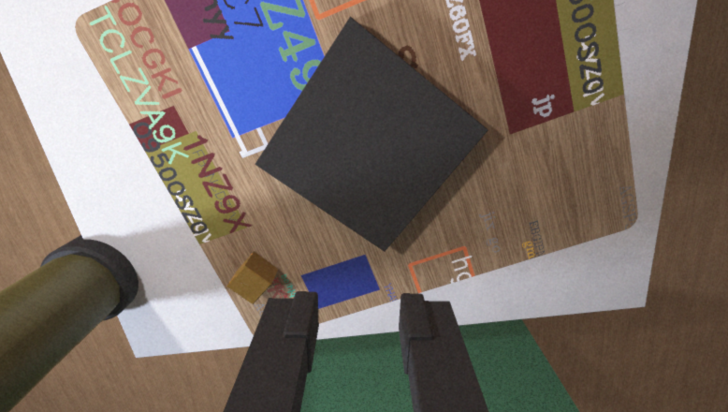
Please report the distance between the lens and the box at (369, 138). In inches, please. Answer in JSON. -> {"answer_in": 12.3}
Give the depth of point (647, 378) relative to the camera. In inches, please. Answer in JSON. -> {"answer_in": 48.6}
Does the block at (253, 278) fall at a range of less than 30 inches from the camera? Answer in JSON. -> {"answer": true}
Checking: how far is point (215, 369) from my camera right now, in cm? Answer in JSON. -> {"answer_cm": 123.4}
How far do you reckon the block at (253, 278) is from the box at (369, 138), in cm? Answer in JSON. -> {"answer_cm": 17.6}
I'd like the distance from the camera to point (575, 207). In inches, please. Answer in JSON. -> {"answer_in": 14.2}
